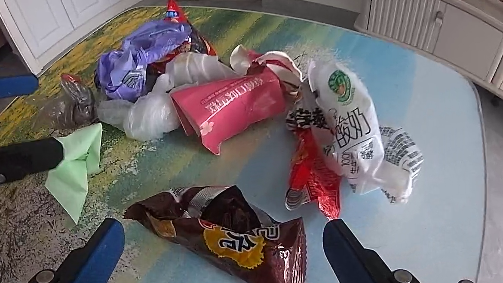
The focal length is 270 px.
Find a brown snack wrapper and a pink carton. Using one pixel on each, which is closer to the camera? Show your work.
Brown snack wrapper: pixel (212, 221), depth ≈ 13.1 cm
Pink carton: pixel (214, 111), depth ≈ 17.2 cm
Compare the depths: 13.1 < 17.2
Answer: brown snack wrapper
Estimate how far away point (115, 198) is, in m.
0.183
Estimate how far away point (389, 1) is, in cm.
71.2
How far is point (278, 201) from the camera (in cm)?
16.2
